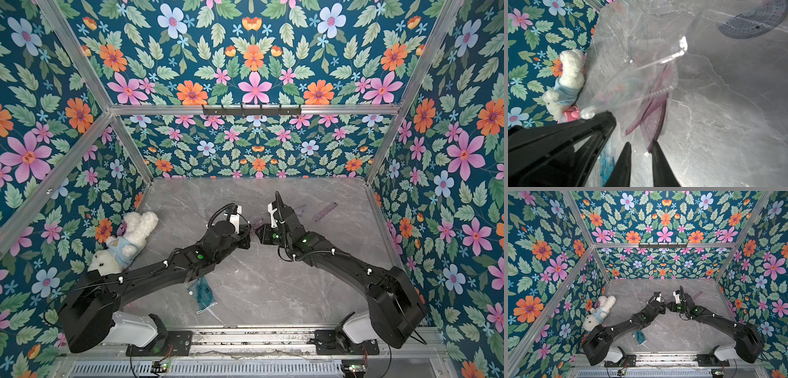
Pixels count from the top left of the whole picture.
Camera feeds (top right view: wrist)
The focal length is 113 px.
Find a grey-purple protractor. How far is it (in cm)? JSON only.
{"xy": [754, 19], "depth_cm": 20.4}
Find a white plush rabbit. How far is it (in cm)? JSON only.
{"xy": [566, 82], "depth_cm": 46.7}
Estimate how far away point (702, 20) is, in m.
0.263
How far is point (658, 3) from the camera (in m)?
0.366
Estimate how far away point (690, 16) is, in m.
0.285
